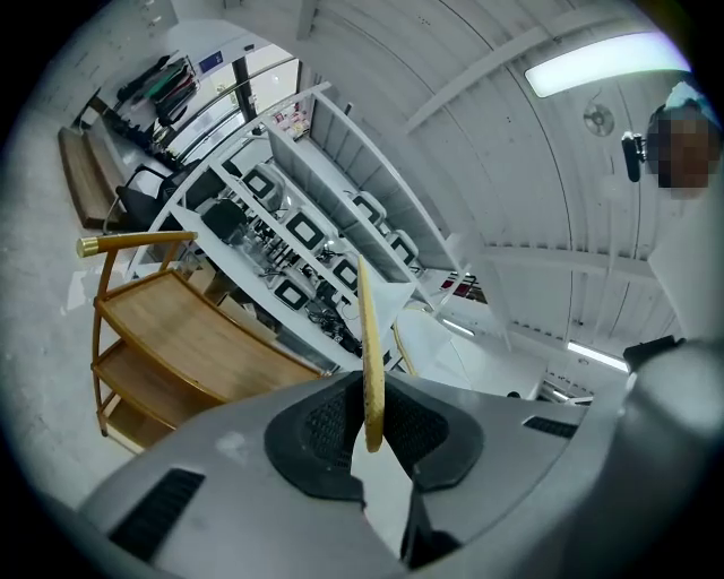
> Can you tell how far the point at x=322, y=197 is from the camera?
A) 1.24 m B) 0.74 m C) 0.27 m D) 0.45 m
A)
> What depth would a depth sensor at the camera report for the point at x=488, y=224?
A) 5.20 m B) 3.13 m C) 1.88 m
C)
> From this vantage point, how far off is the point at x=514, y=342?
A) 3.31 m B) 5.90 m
A)
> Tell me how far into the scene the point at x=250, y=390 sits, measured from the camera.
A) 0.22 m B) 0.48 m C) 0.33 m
C)
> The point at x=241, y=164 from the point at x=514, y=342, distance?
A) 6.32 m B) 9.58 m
B)
